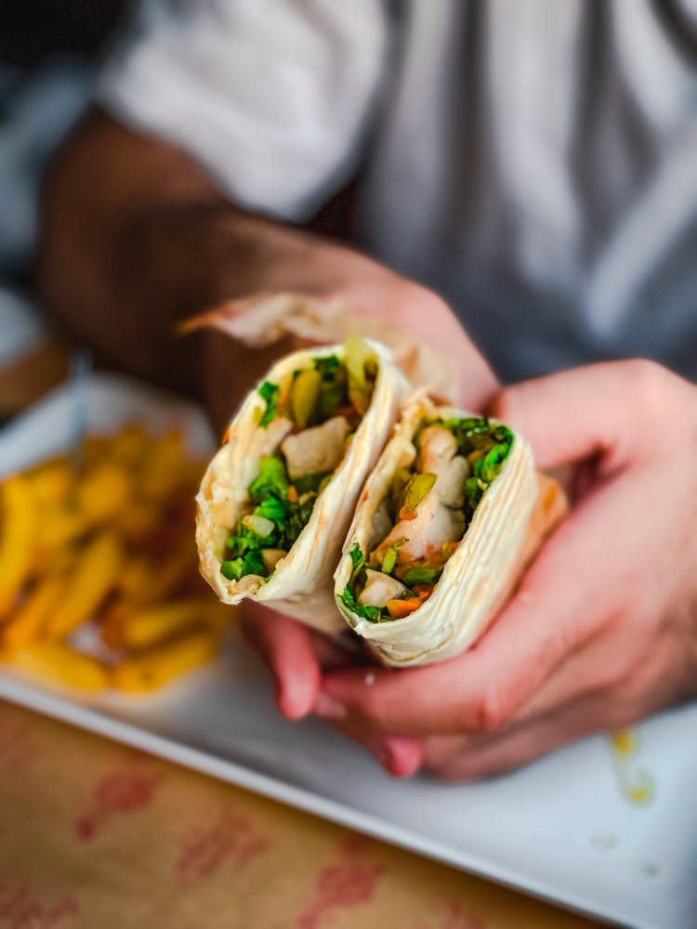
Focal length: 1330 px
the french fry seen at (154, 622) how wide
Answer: 14 millimeters
